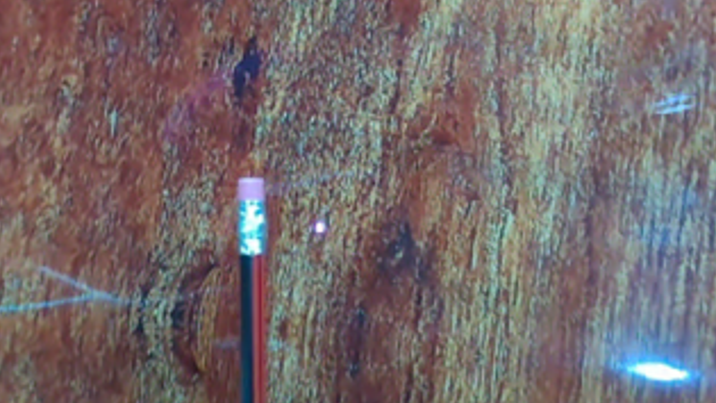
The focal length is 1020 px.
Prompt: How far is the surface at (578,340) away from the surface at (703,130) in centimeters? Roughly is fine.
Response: about 7 cm

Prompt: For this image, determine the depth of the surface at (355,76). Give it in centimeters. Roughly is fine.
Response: about 31 cm

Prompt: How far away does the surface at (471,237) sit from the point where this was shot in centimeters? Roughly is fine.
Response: about 32 cm

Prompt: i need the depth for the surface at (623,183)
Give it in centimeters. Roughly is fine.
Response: about 32 cm

